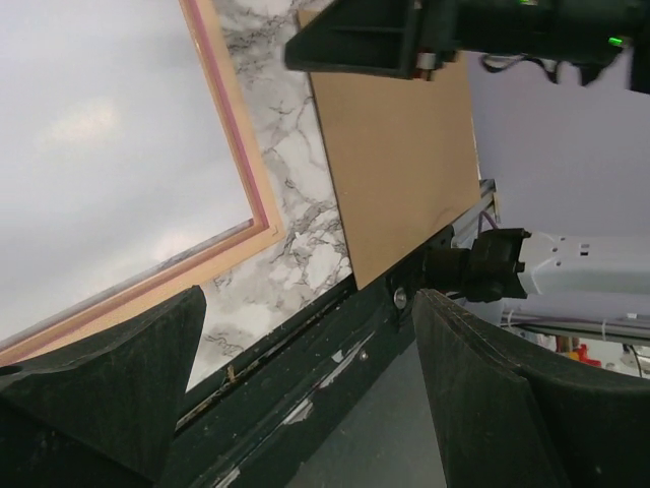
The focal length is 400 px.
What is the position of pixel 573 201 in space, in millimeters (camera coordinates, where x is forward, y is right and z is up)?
(708, 441, 84)

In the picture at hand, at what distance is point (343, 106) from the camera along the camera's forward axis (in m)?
0.448

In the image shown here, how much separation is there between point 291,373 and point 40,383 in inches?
13.84

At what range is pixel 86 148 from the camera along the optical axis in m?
0.258

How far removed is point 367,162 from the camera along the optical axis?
482 millimetres

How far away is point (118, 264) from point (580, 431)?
28.4cm

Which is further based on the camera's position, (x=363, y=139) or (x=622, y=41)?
(x=363, y=139)

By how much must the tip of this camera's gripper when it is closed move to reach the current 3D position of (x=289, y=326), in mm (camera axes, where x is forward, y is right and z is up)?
(252, -32, -60)

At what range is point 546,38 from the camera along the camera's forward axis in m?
0.231

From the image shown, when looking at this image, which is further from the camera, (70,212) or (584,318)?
(584,318)

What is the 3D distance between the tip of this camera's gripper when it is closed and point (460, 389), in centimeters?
6.6

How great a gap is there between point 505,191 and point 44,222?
754mm

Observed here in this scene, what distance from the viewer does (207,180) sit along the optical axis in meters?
0.325

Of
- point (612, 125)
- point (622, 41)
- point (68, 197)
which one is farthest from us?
point (612, 125)

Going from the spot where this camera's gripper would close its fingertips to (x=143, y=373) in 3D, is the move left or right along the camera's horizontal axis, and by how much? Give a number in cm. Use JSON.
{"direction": "left", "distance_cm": 3.9}

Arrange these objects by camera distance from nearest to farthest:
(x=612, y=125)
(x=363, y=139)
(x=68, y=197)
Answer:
1. (x=68, y=197)
2. (x=363, y=139)
3. (x=612, y=125)

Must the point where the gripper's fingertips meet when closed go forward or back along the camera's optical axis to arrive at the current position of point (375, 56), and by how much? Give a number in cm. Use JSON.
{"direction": "forward", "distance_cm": 8.7}

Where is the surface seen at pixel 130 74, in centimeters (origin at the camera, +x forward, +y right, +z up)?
(27.8, -13.9, 12.3)

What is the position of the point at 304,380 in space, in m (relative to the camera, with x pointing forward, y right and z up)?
(0.413, -0.024, -0.137)

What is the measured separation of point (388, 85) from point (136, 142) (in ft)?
1.130

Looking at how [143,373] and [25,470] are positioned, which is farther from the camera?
[143,373]

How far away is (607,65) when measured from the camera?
23.5 cm

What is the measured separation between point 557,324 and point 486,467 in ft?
2.683

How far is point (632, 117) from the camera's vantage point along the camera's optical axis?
60.7 cm

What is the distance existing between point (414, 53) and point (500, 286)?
0.333 m

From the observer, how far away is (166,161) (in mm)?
298

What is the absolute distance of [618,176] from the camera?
0.650 metres
